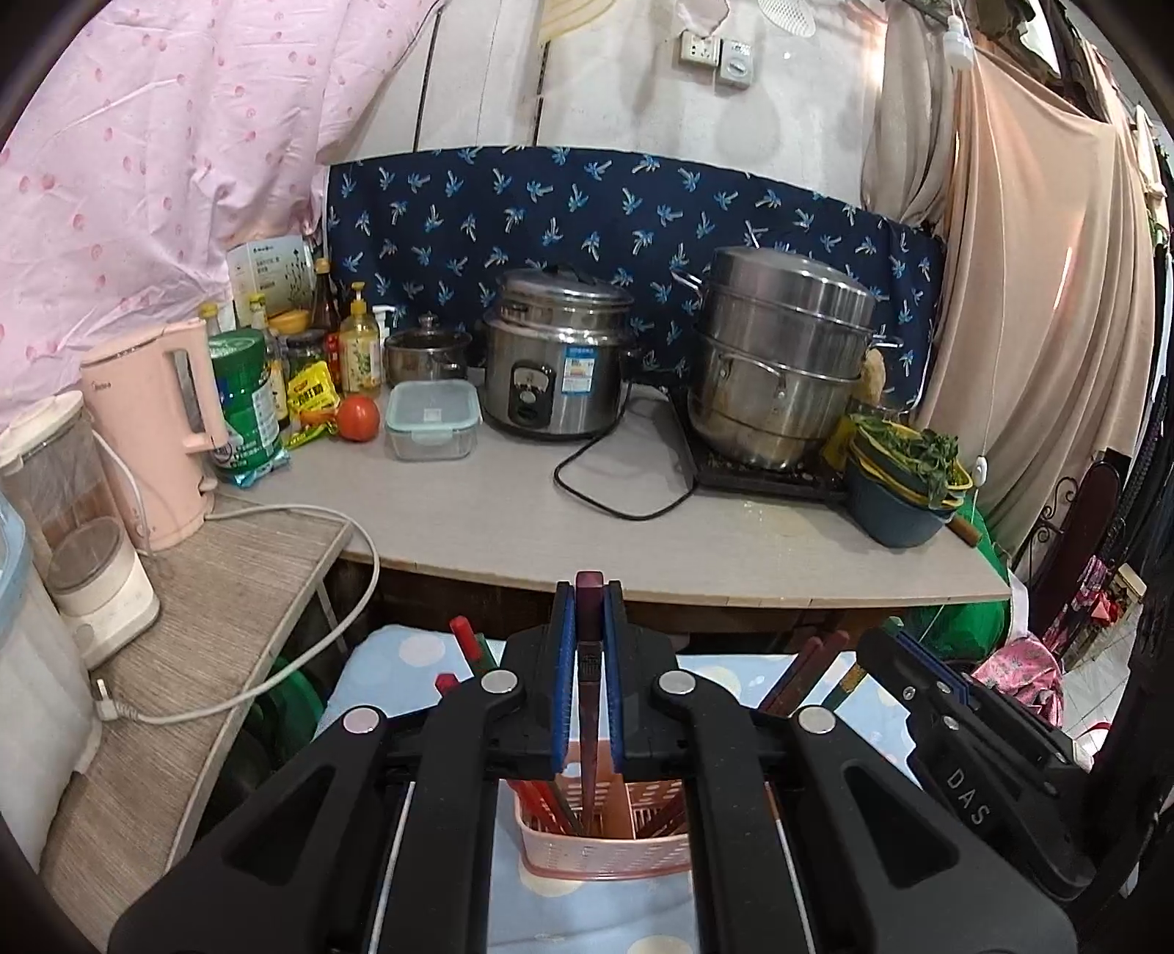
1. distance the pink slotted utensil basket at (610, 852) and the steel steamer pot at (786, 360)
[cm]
approx. 59.2 centimetres
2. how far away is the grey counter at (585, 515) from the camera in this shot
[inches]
approx. 23.2 inches
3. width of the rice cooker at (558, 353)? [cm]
approx. 22.6 centimetres
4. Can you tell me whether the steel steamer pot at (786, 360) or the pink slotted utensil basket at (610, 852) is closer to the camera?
the pink slotted utensil basket
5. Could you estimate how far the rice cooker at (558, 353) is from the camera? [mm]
approx. 657 millimetres
